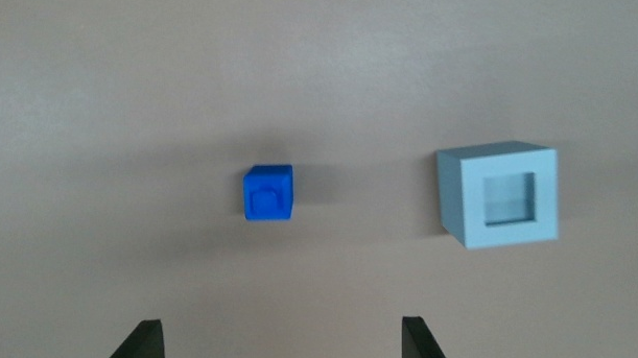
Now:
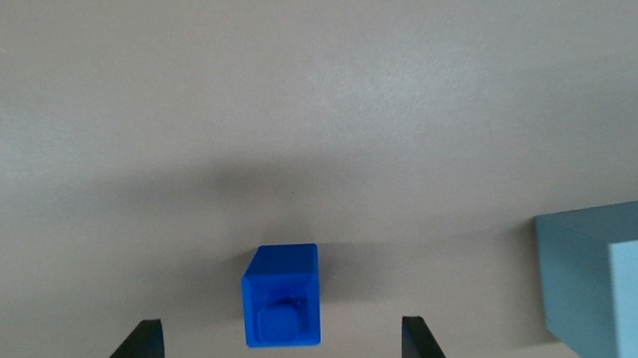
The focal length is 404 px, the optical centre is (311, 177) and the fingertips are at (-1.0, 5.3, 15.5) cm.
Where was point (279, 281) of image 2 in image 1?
[266, 180]
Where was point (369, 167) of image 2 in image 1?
[328, 114]
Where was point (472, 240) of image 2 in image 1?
[395, 165]
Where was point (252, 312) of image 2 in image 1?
[249, 196]
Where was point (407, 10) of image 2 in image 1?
[356, 8]
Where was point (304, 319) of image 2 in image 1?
[280, 201]
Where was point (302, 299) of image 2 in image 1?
[279, 188]
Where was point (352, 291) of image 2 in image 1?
[314, 197]
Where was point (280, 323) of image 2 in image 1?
[266, 202]
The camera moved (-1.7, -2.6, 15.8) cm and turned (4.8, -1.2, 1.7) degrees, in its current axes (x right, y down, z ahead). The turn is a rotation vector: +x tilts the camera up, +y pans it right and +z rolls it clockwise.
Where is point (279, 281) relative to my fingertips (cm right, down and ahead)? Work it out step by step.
In image 1: (266, 180)
Lens distortion: small
Without the rotation = (266, 180) rotated by (-4.8, 1.2, -1.7) degrees = (275, 215)
Shift in y = 215 - 281 = -66 px
Pixels from centre = 215 - 177 = 38 px
Depth = (focal length * move down - pixels from centre * move ahead) / shift = (404 * (-2.6) - 38 * 15.8) / (-66) = (-1050.4 - 600.4) / (-66) = -1650.8 / (-66) = 25.0 cm
Right of the camera = (x - centre x) * depth / focal length = (279 - 311) * 25.0 / 404 = -2.0 cm
Down from the camera = (y - centre y) * depth / focal length = (281 - 177) * 25.0 / 404 = 6.4 cm
Offset = (right, down, depth) - fingertips = (-2.0, 6.4, 25.0) - (-1.0, 5.3, 15.5) = (-1.0, 1.1, 9.5) cm
Between the fingers? no
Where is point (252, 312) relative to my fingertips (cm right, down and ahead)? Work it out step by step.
In image 1: (249, 196)
Lens distortion: small
Without the rotation = (249, 196) rotated by (-4.8, 1.2, -1.7) degrees = (258, 232)
Shift in y = 232 - 312 = -80 px
Pixels from centre = 232 - 177 = 55 px
Depth = (focal length * move down - pixels from centre * move ahead) / shift = (404 * (-2.6) - 55 * 15.8) / (-80) = (-1050.4 - 869) / (-80) = -1919.4 / (-80) = 24.0 cm
Right of the camera = (x - centre x) * depth / focal length = (252 - 311) * 24.0 / 404 = -3.5 cm
Down from the camera = (y - centre y) * depth / focal length = (312 - 177) * 24.0 / 404 = 8.0 cm
Offset = (right, down, depth) - fingertips = (-3.5, 8.0, 24.0) - (-1.0, 5.3, 15.5) = (-2.5, 2.7, 8.5) cm
Between the fingers? no
